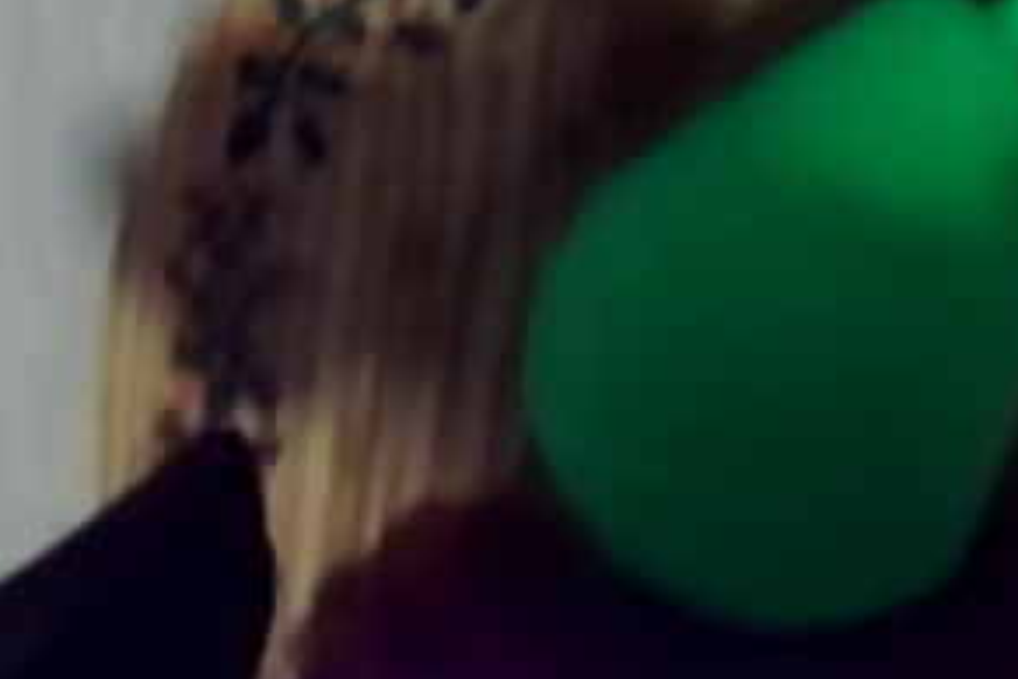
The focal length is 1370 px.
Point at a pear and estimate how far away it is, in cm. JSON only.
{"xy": [795, 281], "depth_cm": 15.3}
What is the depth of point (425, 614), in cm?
18.0
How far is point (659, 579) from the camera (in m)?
0.168
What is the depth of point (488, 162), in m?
0.197
